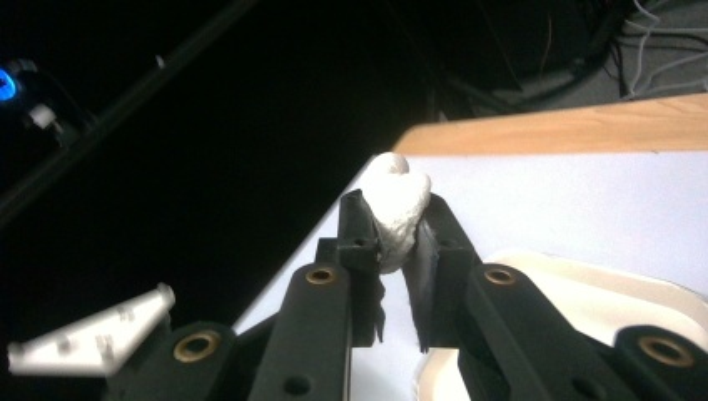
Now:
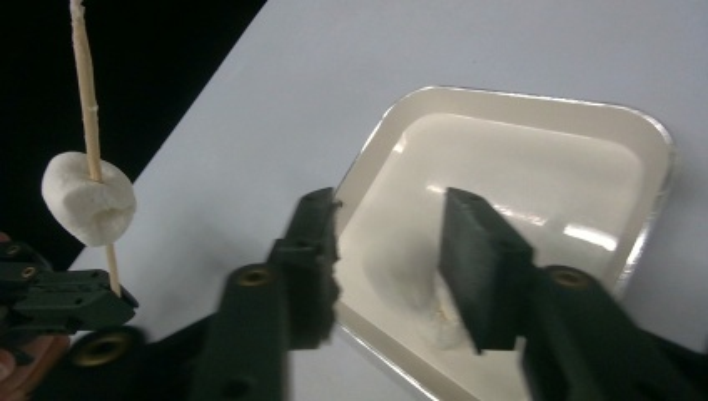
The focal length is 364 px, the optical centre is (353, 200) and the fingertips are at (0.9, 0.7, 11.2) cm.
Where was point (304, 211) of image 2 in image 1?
[464, 359]
